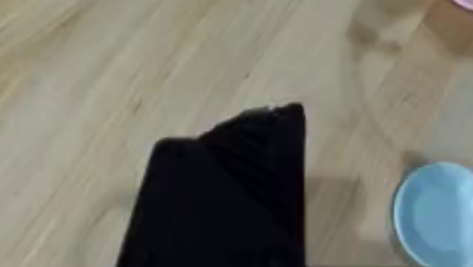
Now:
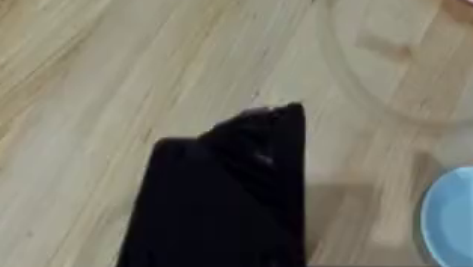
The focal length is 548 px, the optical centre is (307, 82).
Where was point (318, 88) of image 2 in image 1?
[306, 75]
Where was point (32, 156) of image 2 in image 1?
[25, 116]
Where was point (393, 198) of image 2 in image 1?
[370, 186]
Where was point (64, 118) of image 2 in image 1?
[59, 83]
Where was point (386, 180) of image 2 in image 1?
[364, 168]
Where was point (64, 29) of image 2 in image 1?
out of view
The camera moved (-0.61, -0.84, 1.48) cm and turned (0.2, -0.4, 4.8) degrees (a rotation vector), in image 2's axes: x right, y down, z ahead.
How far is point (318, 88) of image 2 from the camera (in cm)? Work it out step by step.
Same point in image 1: (306, 75)
Lens distortion: small
Without the rotation = (306, 75) rotated by (-0.2, 0.4, -4.8) degrees = (309, 77)
Parallax in y = 77 − 88 = -11 px
Pixels from centre = 77 − 82 = -5 px
Depth = (focal length × move down − pixels from centre × move ahead) ÷ parallax = (548 × (-0.84) − (-5) × 1.48) ÷ (-11) = (-460.32 − (-7.4)) ÷ (-11) = -452.92 ÷ (-11) = 41.2 cm
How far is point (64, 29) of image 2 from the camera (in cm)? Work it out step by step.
Same point in image 1: out of view, so can't triangulate
Estimated depth ≈ 42.0 cm
